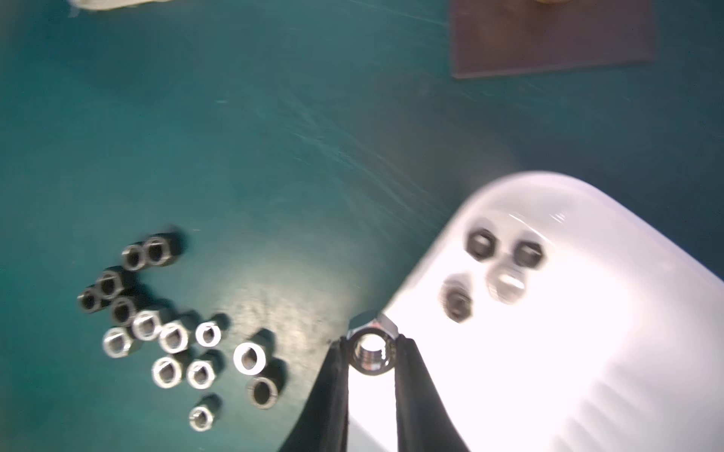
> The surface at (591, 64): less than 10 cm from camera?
no
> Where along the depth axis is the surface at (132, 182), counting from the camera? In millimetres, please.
approx. 227 mm
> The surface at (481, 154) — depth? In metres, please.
approx. 0.198 m
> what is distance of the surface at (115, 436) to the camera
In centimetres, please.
approx. 21.9 cm
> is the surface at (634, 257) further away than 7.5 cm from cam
yes
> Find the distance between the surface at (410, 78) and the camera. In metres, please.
approx. 0.206 m
